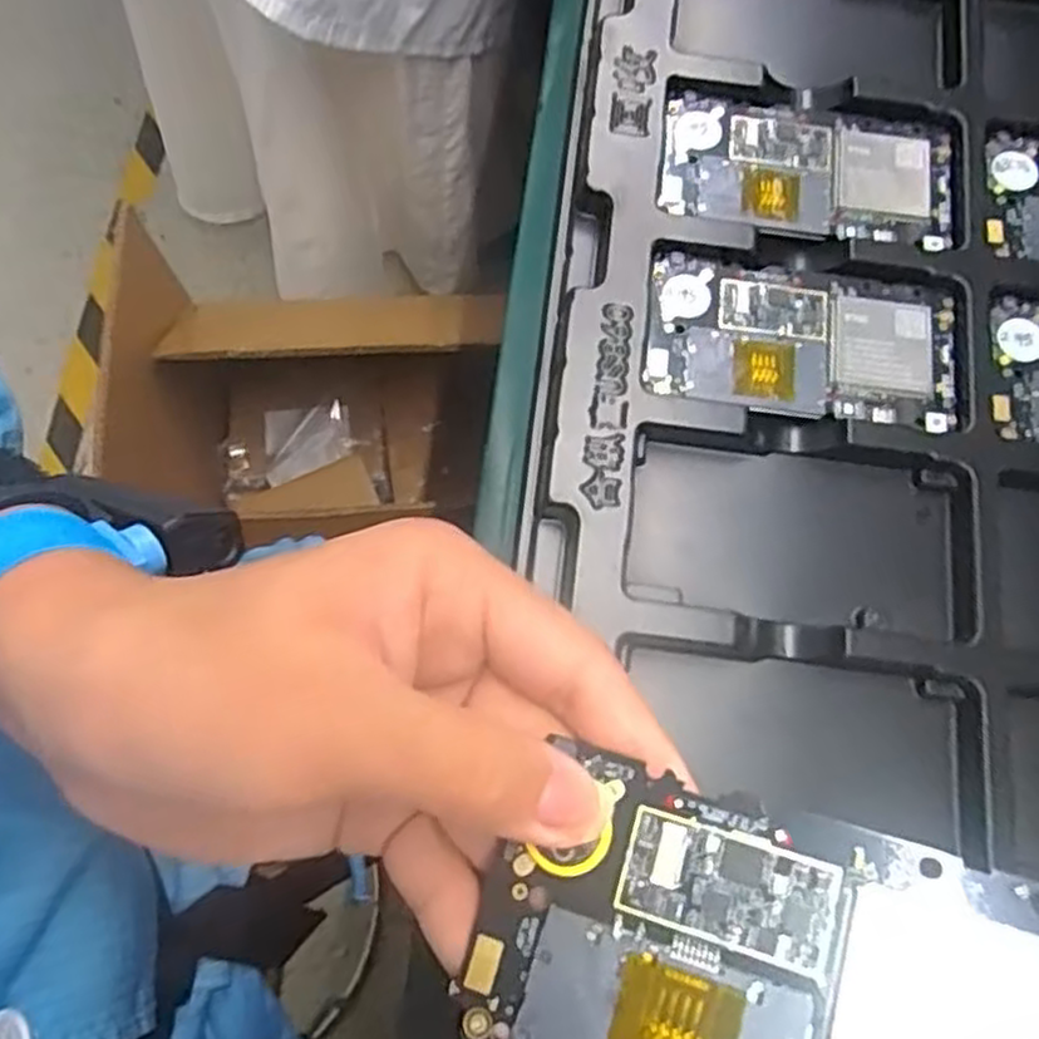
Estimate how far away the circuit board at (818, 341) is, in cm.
36.1
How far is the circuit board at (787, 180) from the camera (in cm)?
38.5
